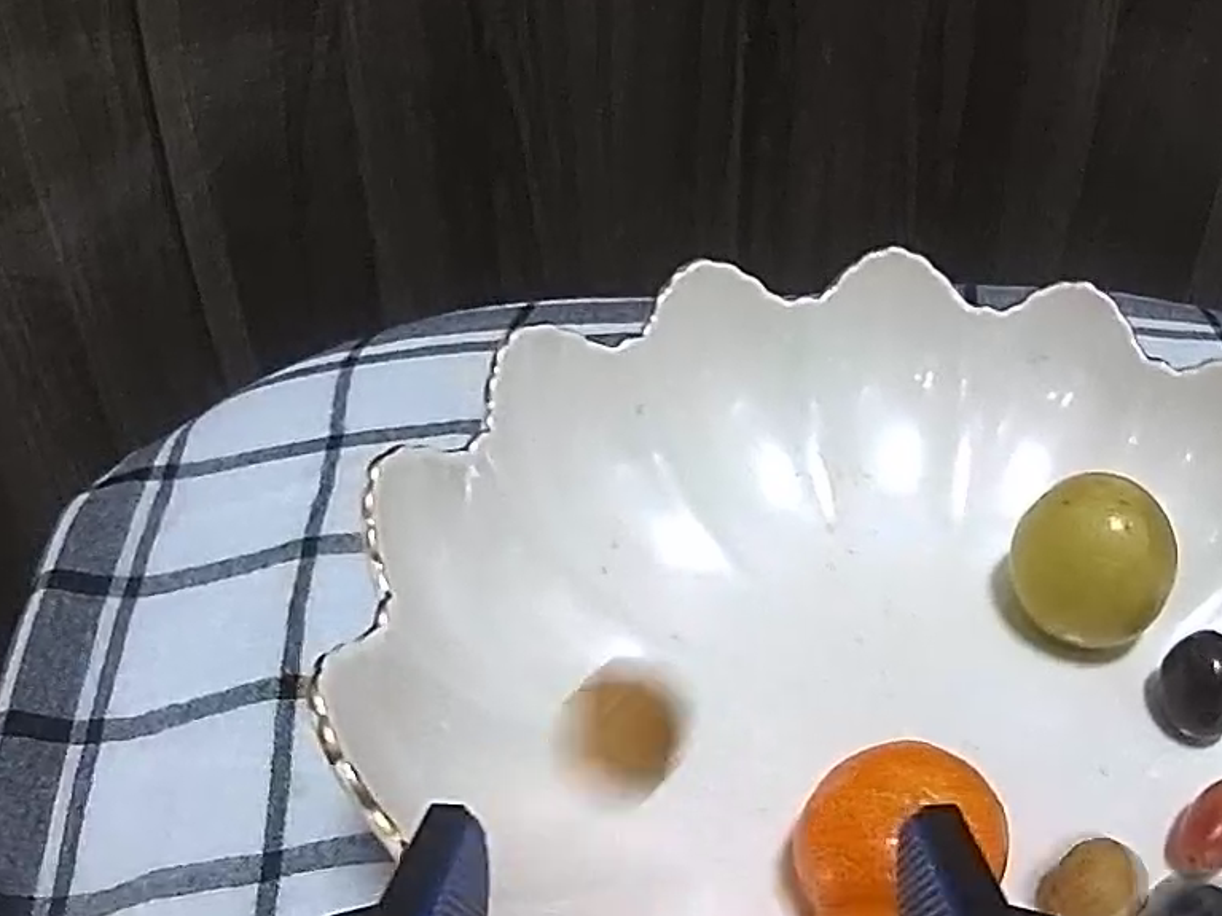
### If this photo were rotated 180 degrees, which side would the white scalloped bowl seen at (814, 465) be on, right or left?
left

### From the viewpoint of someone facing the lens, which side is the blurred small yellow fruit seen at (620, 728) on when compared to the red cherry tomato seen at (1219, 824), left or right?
right

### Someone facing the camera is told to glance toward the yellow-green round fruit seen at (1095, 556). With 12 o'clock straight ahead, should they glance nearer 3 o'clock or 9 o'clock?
9 o'clock

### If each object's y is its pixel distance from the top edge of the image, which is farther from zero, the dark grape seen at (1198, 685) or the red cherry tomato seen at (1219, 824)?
the red cherry tomato

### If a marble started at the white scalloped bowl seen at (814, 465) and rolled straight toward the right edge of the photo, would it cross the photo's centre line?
no

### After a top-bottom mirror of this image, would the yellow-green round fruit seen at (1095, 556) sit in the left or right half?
right

